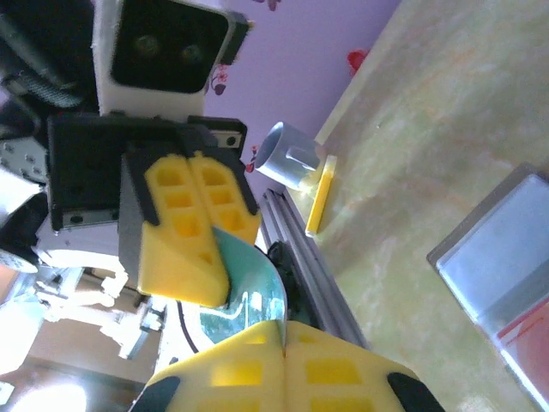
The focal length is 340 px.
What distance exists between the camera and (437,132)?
0.347 metres

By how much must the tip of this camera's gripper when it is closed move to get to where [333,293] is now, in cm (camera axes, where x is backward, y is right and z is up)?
(-29.6, 6.4, -6.5)

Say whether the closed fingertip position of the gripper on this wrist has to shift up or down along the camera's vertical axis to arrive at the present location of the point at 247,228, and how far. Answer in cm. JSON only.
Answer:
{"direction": "up", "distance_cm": 2.7}

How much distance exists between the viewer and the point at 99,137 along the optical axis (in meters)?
0.142

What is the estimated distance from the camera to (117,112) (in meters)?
0.157

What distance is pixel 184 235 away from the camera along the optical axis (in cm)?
13.2

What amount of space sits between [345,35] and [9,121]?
0.600 meters

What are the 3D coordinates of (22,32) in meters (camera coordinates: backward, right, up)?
(-0.165, -0.126, 0.087)

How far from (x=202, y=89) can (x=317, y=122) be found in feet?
1.888

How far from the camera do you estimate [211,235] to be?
131 millimetres

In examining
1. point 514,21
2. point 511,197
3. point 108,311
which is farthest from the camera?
point 108,311

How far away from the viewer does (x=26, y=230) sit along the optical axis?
1.221 feet

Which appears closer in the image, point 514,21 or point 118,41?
point 118,41

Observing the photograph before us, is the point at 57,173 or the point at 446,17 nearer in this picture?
the point at 57,173

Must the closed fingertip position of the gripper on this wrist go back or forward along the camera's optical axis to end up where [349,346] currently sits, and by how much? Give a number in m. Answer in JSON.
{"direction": "back", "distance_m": 0.019}

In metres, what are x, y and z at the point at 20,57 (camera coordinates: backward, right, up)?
(-0.175, -0.136, 0.079)

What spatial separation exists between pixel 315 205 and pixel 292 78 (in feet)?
1.023

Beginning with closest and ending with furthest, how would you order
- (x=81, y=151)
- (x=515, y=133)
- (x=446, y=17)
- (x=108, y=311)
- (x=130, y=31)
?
(x=130, y=31)
(x=81, y=151)
(x=515, y=133)
(x=446, y=17)
(x=108, y=311)

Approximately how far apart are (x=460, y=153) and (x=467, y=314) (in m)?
0.150

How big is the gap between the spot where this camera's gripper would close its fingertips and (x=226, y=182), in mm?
80

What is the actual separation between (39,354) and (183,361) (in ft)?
11.517

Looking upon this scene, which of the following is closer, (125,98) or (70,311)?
(125,98)

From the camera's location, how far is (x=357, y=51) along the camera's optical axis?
66.5cm

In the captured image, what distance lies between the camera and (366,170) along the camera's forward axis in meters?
0.436

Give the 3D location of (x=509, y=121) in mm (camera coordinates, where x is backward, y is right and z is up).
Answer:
(-277, 195, 71)

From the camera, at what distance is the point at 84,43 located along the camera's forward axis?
17.9 centimetres

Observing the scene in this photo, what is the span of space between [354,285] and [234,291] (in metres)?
0.261
